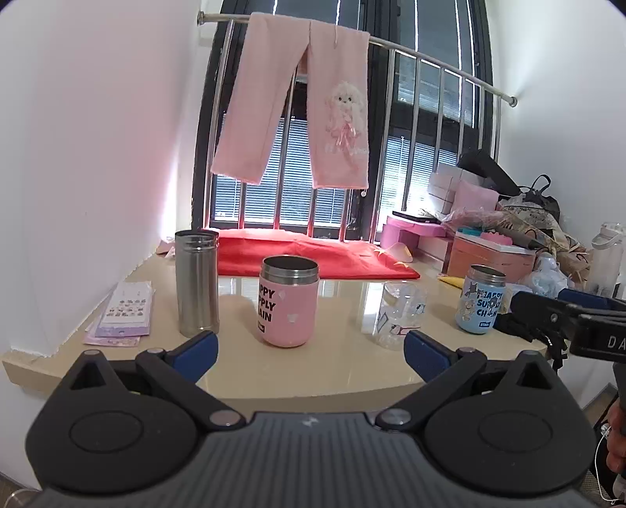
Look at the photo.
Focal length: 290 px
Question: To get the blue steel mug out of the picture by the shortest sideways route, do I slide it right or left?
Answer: right

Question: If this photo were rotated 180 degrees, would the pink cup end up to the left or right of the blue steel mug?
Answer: right

